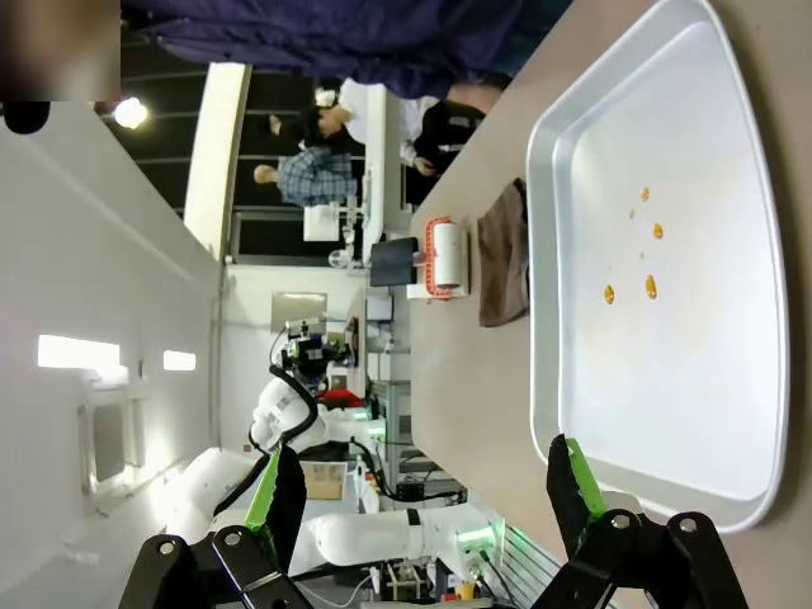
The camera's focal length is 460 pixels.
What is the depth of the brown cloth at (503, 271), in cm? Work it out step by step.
Physical span ≈ 17.1 cm
Edges: (501, 195), (505, 323)
Span in pixels = √((505 - 501)² + (323 - 195)²) = 128 px
Distance = focal length · physical span / span in pixels = 460 · 17.1 / 128 = 61.5 cm
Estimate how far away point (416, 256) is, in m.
0.798
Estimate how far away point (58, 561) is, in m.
1.725
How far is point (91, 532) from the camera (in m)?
2.179
